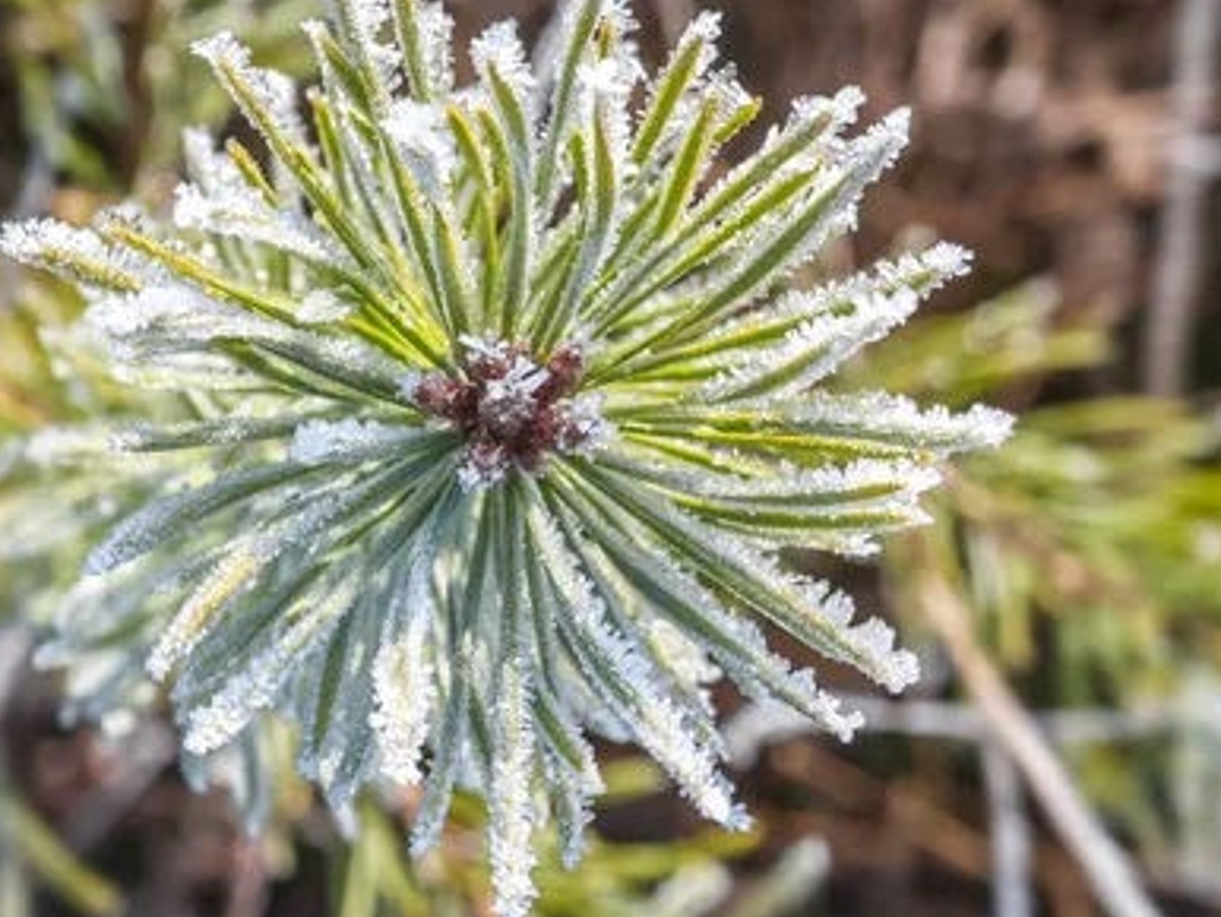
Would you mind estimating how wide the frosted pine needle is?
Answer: To fit around the frosted pine needle, the fingers should spread 7.5 centimeters.
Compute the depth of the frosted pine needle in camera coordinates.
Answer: The frosted pine needle has a depth from the camera of 19.3 centimeters.
